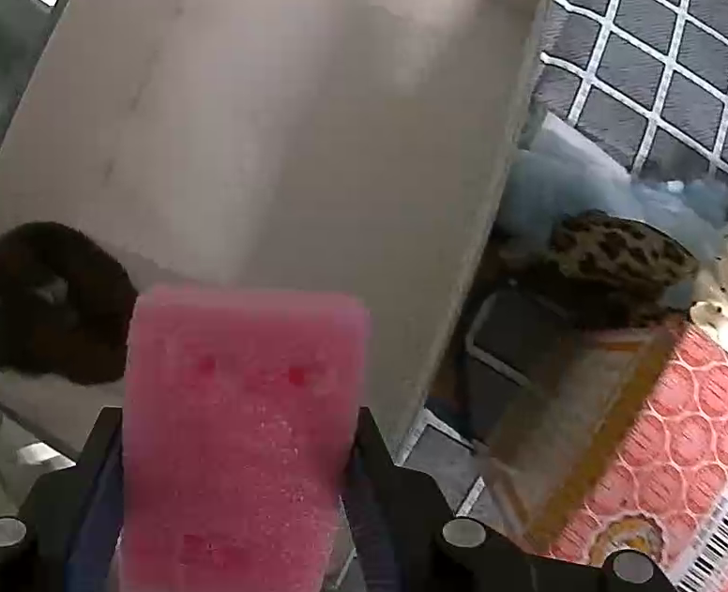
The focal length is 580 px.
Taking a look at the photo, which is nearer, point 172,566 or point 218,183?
point 172,566

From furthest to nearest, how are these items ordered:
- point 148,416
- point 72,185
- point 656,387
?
point 72,185 → point 656,387 → point 148,416

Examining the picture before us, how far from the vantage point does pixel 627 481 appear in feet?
0.429

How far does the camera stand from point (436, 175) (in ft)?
0.931

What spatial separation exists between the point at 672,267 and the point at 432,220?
126mm

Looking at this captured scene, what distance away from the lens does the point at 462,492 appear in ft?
0.905

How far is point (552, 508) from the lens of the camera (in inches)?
5.80

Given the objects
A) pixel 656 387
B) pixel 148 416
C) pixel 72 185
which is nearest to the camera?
pixel 148 416

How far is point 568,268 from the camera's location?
19.6cm

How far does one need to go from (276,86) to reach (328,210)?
0.245ft

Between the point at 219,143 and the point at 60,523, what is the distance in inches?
9.89

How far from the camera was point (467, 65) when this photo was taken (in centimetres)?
28.5

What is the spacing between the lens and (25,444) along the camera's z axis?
2.804ft

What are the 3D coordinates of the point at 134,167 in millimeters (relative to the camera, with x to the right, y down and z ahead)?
(-125, -72, 296)

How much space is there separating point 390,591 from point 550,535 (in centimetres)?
7.5

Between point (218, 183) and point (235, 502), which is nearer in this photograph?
point (235, 502)

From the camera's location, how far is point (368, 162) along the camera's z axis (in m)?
0.287

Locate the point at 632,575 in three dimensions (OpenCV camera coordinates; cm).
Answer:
(4.3, 4.1, 7.3)

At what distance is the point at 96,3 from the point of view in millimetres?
227

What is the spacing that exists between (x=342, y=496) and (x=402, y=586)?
0.036 metres

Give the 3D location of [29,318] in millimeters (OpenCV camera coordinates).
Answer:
(-101, 8, 155)

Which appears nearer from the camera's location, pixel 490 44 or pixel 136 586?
pixel 136 586

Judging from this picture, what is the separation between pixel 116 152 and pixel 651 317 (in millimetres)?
283
